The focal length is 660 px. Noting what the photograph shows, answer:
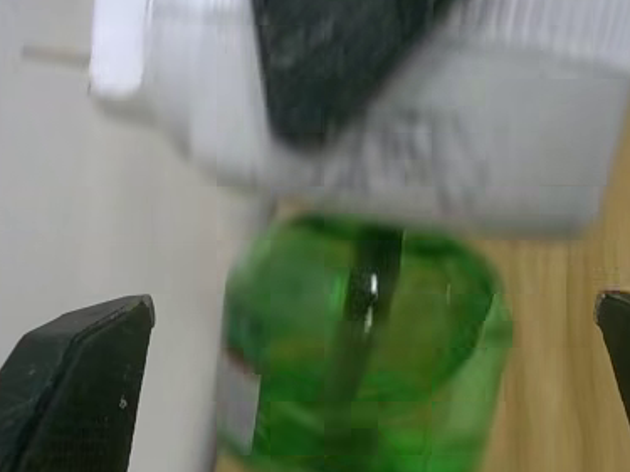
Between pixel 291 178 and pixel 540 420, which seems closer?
pixel 291 178

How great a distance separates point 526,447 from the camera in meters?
0.21

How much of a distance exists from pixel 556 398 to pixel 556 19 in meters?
0.18

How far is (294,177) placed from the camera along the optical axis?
0.08 metres

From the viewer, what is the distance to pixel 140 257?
9.95 inches

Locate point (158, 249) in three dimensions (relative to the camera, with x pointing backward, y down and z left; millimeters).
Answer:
(-263, 5, 62)

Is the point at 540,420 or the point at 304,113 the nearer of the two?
the point at 304,113

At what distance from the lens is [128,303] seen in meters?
0.10

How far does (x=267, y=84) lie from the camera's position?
7.2 cm

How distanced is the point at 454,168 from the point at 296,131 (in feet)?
0.06

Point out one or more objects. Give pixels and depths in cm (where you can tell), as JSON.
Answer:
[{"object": "green liquid bottle", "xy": [360, 358]}, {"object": "mosquito repellent heater", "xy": [459, 118], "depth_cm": 7.3}]

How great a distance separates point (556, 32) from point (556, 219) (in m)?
0.02

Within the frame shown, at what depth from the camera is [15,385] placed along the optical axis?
7.0 cm

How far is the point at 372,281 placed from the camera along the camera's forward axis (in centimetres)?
8.1

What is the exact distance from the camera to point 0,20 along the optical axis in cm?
20.6

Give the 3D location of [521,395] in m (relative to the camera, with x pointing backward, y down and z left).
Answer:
(-0.223, 0.055, -0.071)

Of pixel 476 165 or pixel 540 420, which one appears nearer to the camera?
pixel 476 165

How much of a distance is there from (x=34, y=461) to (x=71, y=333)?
1.8 centimetres
